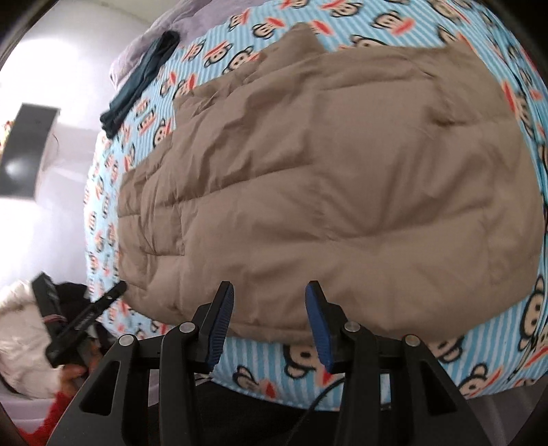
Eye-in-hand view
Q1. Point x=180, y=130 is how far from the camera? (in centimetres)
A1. about 21.5 centimeters

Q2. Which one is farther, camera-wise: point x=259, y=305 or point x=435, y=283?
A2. point x=259, y=305

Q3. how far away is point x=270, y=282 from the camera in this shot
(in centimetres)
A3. about 16.3 centimeters

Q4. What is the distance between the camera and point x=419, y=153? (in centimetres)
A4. about 10.6 centimeters

